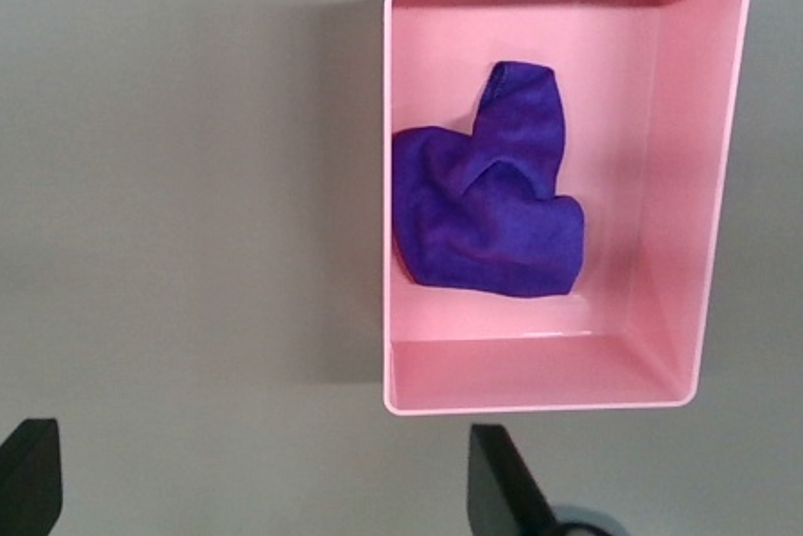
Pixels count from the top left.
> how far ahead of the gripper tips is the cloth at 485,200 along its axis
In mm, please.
391 millimetres.
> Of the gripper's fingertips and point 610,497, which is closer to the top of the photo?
The gripper's fingertips.
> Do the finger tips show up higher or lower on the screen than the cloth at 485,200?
Lower.
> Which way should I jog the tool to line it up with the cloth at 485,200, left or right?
Right.
